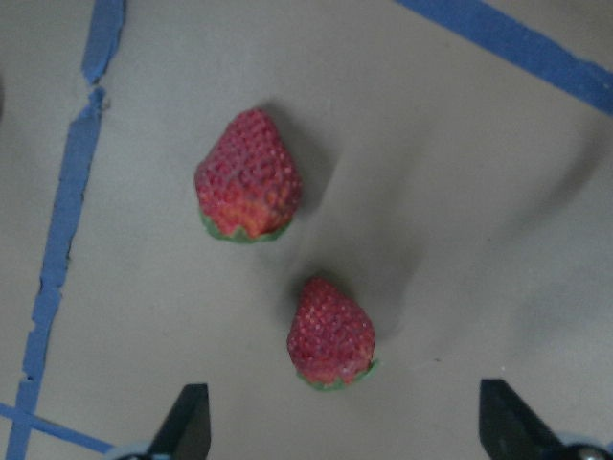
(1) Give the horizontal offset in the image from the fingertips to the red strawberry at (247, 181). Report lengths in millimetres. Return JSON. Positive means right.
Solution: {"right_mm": -28}
